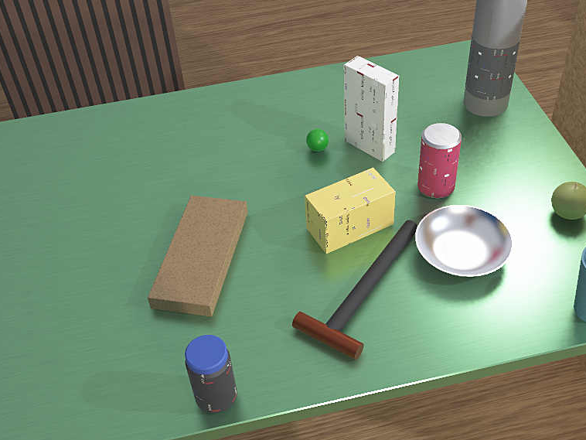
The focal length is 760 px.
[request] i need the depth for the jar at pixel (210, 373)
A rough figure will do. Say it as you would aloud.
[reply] one hundred centimetres
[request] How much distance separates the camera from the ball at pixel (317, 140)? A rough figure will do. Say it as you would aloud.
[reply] one hundred forty-two centimetres
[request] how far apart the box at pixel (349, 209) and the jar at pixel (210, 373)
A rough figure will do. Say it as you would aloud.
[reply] thirty-seven centimetres
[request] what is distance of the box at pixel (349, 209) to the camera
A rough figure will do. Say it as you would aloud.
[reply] one hundred twenty-three centimetres
